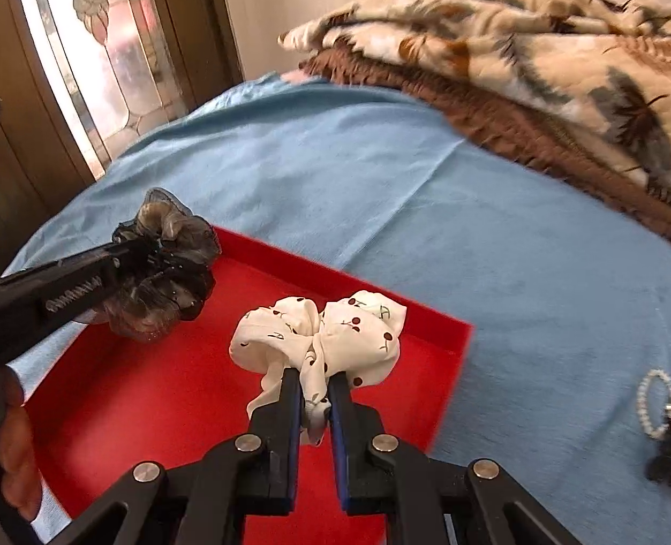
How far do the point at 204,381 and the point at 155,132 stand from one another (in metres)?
0.491

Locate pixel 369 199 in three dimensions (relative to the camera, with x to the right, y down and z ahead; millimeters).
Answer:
(36, -76, 334)

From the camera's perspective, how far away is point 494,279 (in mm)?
258

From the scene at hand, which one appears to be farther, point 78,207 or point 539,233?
point 78,207

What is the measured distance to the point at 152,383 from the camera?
7.76 inches

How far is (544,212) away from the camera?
319 mm

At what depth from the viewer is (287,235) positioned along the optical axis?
0.986 feet

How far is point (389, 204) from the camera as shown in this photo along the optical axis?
32.6 centimetres

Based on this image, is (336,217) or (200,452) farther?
(336,217)

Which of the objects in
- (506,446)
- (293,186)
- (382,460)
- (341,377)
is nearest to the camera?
(382,460)

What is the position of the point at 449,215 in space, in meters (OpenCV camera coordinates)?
(0.114, -0.058, 0.314)

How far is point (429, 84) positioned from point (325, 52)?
25.4 centimetres

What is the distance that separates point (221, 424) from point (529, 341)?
0.742ft

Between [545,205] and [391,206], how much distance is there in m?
0.195

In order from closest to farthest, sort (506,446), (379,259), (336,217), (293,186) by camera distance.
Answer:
(506,446)
(379,259)
(336,217)
(293,186)

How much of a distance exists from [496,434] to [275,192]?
30.4 centimetres

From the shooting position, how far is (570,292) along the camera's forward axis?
9.54 inches

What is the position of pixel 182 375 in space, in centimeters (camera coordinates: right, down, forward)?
(-10.6, 7.1, 20.3)

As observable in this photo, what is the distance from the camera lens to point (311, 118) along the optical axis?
0.478 m

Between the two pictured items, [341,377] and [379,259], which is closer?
[341,377]

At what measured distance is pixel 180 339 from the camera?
0.732 ft

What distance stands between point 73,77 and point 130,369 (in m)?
0.826

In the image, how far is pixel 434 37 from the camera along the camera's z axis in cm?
37.3
